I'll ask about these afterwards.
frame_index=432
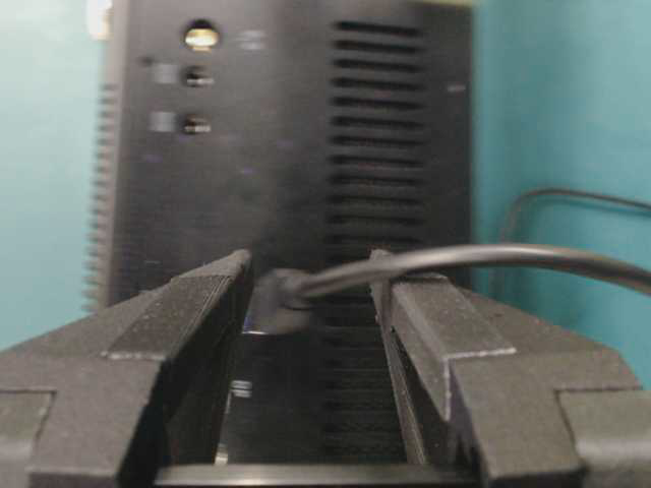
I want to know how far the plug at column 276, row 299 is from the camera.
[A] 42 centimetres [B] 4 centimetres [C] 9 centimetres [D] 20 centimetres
D
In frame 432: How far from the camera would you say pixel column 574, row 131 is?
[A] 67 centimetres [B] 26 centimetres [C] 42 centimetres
C
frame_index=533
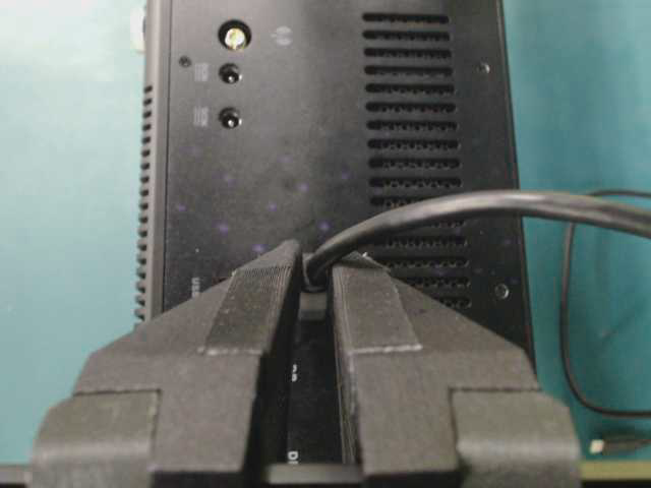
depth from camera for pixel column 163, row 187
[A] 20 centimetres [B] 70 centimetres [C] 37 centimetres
A
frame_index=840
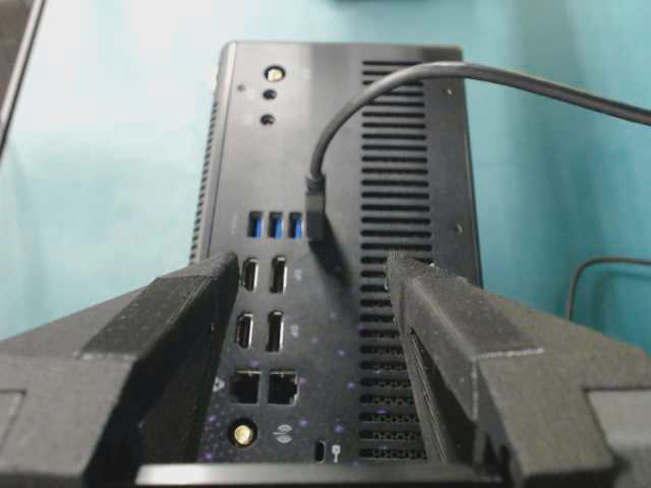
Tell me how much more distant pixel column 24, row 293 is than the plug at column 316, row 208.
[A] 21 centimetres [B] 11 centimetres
A
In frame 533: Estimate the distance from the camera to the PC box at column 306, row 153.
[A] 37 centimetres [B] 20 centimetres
B
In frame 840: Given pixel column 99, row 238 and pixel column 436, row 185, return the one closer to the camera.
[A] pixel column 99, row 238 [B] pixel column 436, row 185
B
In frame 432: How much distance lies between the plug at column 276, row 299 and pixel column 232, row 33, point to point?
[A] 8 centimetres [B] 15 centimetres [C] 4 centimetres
A
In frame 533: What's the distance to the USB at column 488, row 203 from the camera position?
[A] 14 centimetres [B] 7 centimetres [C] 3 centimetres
A
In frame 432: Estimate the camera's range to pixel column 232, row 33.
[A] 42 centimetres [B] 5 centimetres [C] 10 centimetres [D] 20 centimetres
D
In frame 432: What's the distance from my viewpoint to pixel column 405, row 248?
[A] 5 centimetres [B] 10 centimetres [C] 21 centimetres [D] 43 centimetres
C
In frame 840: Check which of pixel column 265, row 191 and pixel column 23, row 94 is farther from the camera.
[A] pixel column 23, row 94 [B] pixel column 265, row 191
A
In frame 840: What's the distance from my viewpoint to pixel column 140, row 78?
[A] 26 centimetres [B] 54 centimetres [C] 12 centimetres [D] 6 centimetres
B
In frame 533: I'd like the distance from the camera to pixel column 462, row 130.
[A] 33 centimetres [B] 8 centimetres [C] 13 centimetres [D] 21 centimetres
D
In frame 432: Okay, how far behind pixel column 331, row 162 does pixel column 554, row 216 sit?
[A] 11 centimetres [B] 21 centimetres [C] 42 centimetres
B
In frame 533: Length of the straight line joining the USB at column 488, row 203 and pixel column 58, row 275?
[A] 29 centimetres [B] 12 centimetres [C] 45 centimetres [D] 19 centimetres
A
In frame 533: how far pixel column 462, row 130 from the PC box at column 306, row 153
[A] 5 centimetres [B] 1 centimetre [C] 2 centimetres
A
